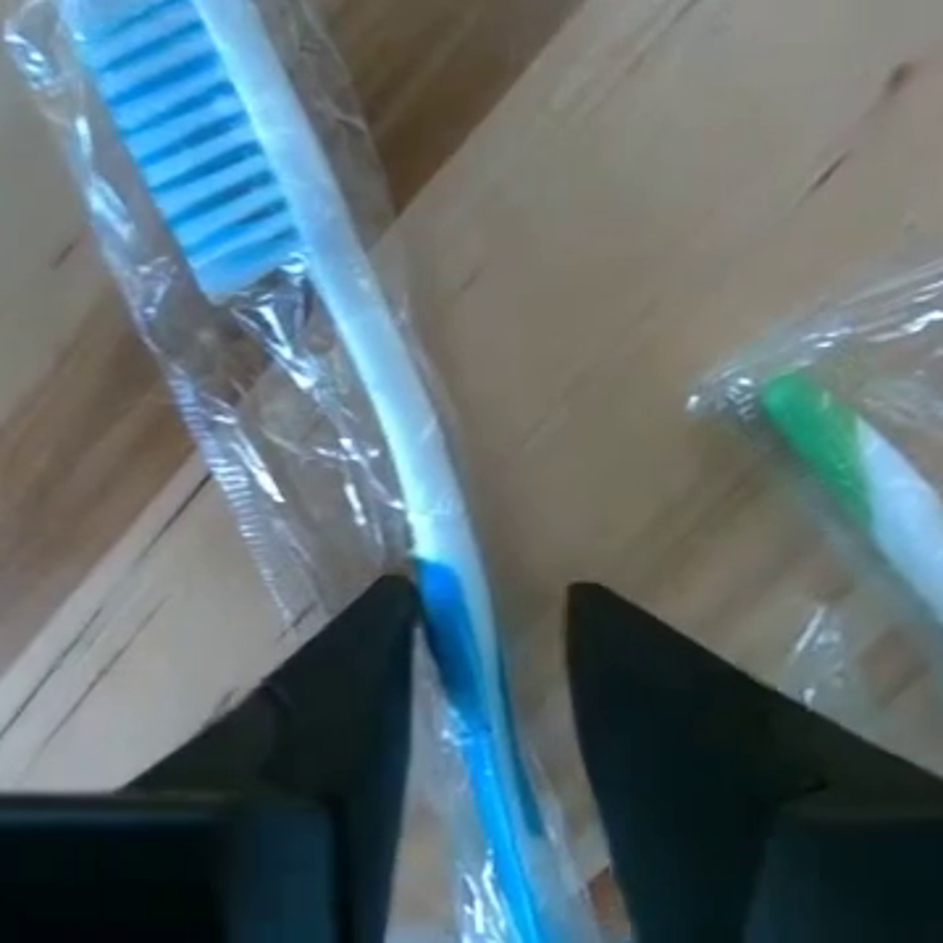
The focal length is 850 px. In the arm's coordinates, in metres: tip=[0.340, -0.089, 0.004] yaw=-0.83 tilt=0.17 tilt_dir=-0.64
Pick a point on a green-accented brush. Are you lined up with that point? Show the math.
Green-accented brush: pixel (925, 566)
Going straight down, the gripper lands at: (482, 625)
Gap right in the image ≈ 0.056 m
Gap up in the image ≈ 0.007 m
Image right, in the arm's axes = (cos(yaw), sin(yaw)) = (cos(-0.83), sin(-0.83)) = (0.675, -0.738)
Image up, in the arm's axes = (-sin(yaw), cos(yaw)) = (0.738, 0.675)
Move = gap right × image right + gap up × image up = 0.056 × (0.675, -0.738) + 0.007 × (0.738, 0.675) = (0.043, -0.037) m
Target = tip + move = (0.340, -0.089) + (0.043, -0.037) = (0.383, -0.126) m
Length of the move = √(0.043² + (-0.037)²) = 0.057 m
Lined up (within 0.02 m)? 0.057 ≥ 0.02, so no
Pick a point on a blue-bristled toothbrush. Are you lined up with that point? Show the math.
Blue-bristled toothbrush: pixel (397, 403)
Going straight down, the gripper lands at: (482, 625)
Gap right in the image ≈ -0.013 m
Gap up in the image ≈ 0.032 m
Image right, in the arm's axes = (cos(yaw), sin(yaw)) = (cos(-0.83), sin(-0.83)) = (0.675, -0.738)
Image up, in the arm's axes = (-sin(yaw), cos(yaw)) = (0.738, 0.675)
Move = gap right × image right + gap up × image up = -0.013 × (0.675, -0.738) + 0.032 × (0.738, 0.675) = (0.015, 0.031) m
Target = tip + move = (0.340, -0.089) + (0.015, 0.031) = (0.355, -0.058) m
Length of the move = √(0.015² + 0.031²) = 0.034 m
Lined up (within 0.02 m)? 0.034 ≥ 0.02, so no
